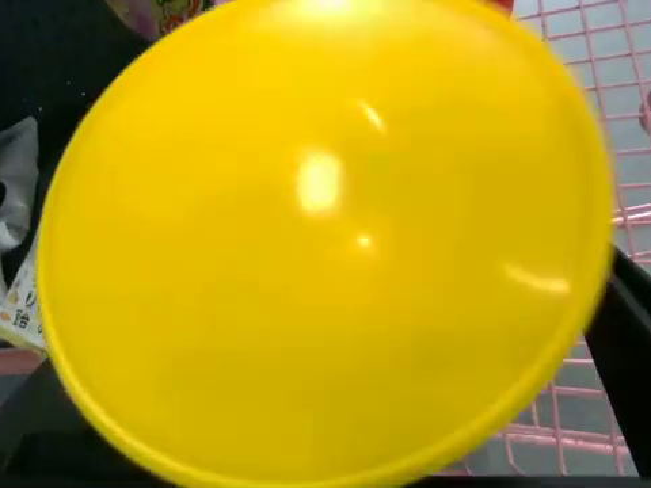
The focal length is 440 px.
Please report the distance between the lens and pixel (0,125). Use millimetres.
607 mm
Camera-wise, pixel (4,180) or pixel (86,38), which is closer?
Pixel (86,38)
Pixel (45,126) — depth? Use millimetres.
601 mm
